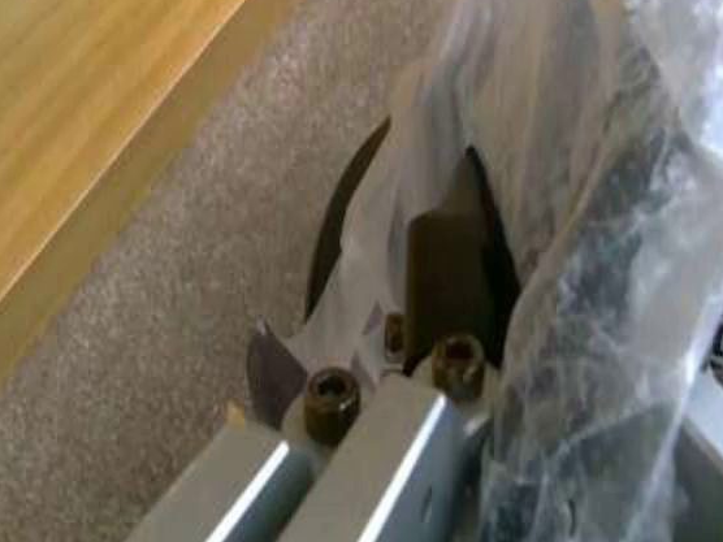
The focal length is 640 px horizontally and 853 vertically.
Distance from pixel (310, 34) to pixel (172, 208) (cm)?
~13.3 cm.

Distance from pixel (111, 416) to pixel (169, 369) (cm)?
~3.5 cm.

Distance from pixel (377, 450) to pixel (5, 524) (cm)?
~32.7 cm.

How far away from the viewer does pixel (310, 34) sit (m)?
~0.446 m.

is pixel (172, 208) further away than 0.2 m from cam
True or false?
True.

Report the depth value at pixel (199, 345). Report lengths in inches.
~15.4 in.

